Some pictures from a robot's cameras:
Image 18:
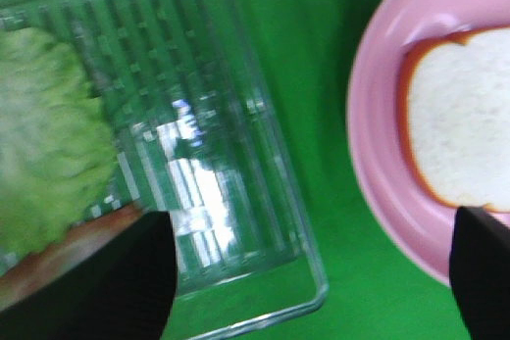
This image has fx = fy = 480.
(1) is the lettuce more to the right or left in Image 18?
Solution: left
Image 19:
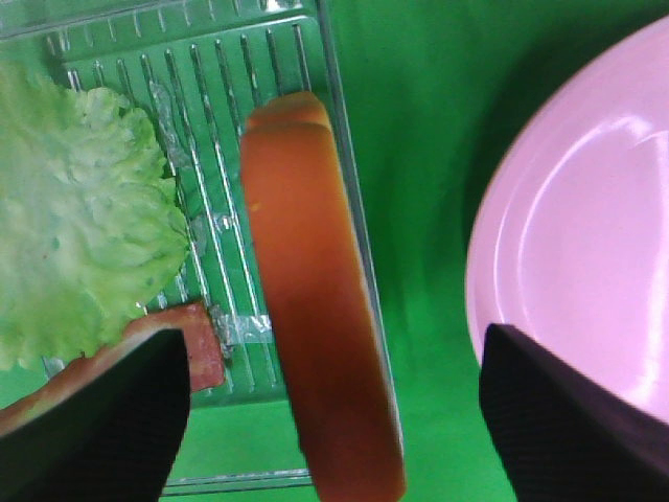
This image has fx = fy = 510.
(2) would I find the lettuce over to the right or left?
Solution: left
